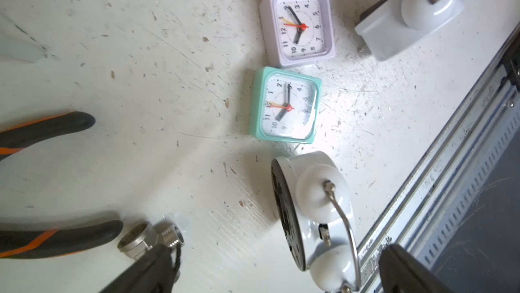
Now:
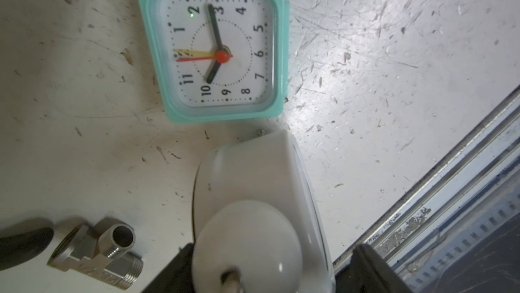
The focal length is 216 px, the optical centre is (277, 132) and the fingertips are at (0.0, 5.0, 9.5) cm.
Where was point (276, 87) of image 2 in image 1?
[312, 128]
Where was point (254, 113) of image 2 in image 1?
[298, 141]
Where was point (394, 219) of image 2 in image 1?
[369, 244]
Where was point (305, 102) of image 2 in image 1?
[316, 145]
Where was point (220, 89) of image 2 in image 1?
[281, 125]
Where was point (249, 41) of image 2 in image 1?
[300, 104]
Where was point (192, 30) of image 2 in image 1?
[276, 93]
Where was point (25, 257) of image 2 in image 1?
[103, 240]
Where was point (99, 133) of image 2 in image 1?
[190, 147]
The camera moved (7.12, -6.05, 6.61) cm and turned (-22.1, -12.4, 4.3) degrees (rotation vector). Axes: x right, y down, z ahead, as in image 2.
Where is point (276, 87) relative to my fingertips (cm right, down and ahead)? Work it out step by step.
Match in image 1: (312, 128)
Lens distortion: small
With the camera's turn undone = (312, 128) rotated by (22.1, 12.4, -4.3) degrees = (365, 31)
Shift in x = 365 - 276 = 89 px
Pixels from centre = 365 - 277 = 88 px
Depth = (focal length * move right - pixels from centre * move ahead) / shift = (216 * 7.12 - 88 * 6.61) / 89 = (1537.92 - 581.68) / 89 = 956.24 / 89 = 10.7 cm
Right of the camera: about -0.1 cm
Down from the camera: about -2.1 cm
Offset = (right, down, depth) - fingertips = (-0.1, -2.1, 10.7) - (0.0, 5.0, 9.5) = (-0.1, -7.1, 1.2) cm
Would closing now pinch that exact spot? no
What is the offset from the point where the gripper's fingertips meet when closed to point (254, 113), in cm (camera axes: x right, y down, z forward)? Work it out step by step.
Match in image 1: (298, 141)
Lens distortion: small
With the camera's turn undone = (298, 141) rotated by (22.1, 12.4, -4.3) degrees = (348, 49)
Shift in x = 348 - 254 = 94 px
Pixels from centre = 348 - 277 = 71 px
Depth = (focal length * move right - pixels from centre * move ahead) / shift = (216 * 7.12 - 71 * 6.61) / 94 = (1537.92 - 469.31) / 94 = 1068.61 / 94 = 11.4 cm
Right of the camera = (x - centre x) * depth / focal length = (254 - 277) * 11.4 / 216 = -1.2 cm
Down from the camera = (y - centre y) * depth / focal length = (113 - 132) * 11.4 / 216 = -1.0 cm
Offset = (right, down, depth) - fingertips = (-1.2, -1.0, 11.4) - (0.0, 5.0, 9.5) = (-1.2, -6.0, 1.9) cm
Would closing now pinch that exact spot? no
